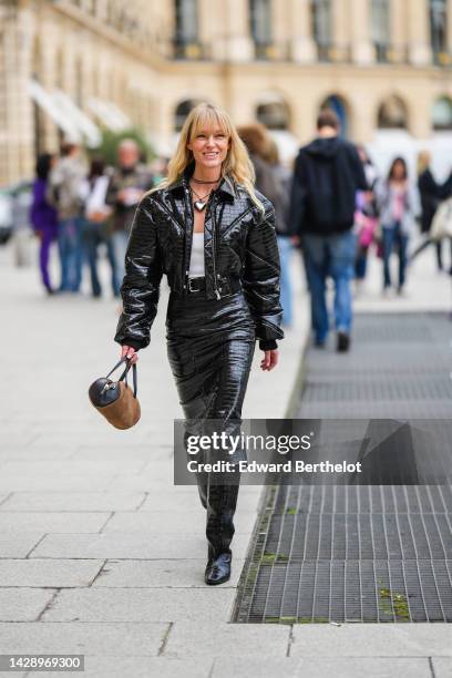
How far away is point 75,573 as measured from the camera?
5191 millimetres

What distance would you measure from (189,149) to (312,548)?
5.36ft

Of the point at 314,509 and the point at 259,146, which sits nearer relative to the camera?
the point at 314,509

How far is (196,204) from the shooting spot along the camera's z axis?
17.1 ft

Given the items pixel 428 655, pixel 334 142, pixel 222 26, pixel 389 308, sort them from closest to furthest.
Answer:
pixel 428 655 → pixel 334 142 → pixel 389 308 → pixel 222 26

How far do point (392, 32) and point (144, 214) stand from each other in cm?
6712

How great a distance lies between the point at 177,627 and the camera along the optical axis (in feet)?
14.9

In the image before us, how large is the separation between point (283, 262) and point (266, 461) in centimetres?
694

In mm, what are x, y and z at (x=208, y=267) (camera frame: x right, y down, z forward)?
(-62, -257, 5141)

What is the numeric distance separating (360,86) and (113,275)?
53.4 m

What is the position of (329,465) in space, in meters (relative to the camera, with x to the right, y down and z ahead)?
(0.39, 0.48, 5.41)

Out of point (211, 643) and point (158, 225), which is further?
point (158, 225)

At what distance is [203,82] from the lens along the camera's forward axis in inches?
2581

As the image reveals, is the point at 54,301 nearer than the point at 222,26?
Yes

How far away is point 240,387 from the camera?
204 inches

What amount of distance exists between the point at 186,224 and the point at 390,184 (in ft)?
39.7

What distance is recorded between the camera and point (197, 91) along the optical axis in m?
65.2

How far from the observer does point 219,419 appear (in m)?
5.16

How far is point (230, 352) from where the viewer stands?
203 inches

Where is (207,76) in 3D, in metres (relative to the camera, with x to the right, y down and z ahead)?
(-0.84, -12.05, 65.75)

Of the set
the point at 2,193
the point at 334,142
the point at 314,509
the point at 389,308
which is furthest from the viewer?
the point at 2,193

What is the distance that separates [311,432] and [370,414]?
339 cm

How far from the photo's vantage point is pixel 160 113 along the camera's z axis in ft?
207
